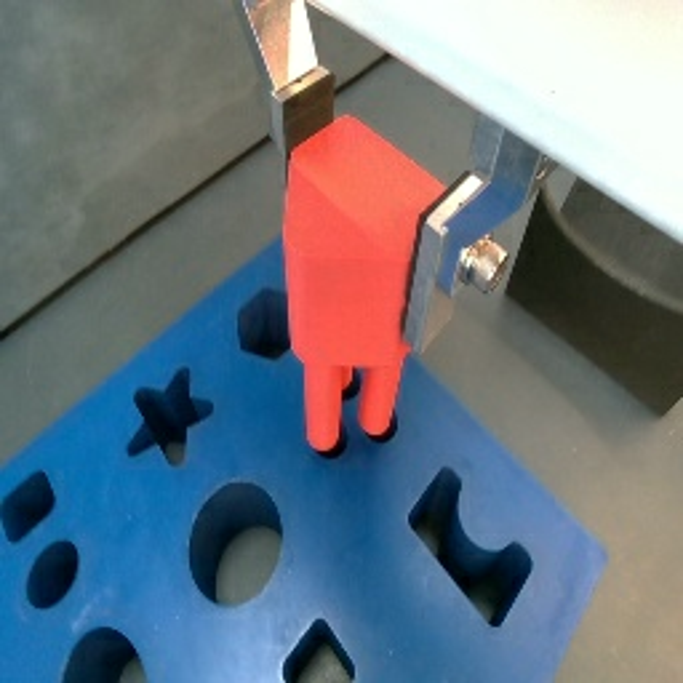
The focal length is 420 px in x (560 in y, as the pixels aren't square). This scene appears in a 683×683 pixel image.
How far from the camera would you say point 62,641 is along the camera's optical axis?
175 millimetres

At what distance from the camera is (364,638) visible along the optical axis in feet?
0.57

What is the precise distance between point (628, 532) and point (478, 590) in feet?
0.31

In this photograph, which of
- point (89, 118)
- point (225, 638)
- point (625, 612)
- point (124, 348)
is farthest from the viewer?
point (89, 118)

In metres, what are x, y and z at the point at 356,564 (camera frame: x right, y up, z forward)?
(0.010, -0.074, 0.187)

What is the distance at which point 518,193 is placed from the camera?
0.317 ft

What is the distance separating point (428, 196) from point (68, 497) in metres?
0.20

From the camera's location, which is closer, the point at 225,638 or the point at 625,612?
the point at 225,638

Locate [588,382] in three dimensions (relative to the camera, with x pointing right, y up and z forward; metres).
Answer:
(0.176, -0.020, 0.286)

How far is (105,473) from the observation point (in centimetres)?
21.0

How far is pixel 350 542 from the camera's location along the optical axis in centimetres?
19.2

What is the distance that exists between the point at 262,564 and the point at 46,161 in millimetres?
285

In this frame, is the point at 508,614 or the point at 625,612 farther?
the point at 625,612

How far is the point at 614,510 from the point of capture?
9.66 inches

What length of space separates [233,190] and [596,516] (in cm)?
34.1

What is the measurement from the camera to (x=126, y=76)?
348mm

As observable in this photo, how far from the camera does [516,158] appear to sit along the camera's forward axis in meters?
0.10

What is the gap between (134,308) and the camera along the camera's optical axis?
32.5 centimetres

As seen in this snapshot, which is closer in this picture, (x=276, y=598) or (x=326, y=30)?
(x=276, y=598)

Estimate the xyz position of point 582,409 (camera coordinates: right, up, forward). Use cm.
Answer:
(16.6, -3.3, 27.7)

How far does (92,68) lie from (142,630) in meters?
0.33

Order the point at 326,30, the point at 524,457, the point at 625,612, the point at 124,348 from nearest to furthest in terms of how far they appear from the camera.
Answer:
the point at 625,612 → the point at 524,457 → the point at 124,348 → the point at 326,30

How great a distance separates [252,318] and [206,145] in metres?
0.18
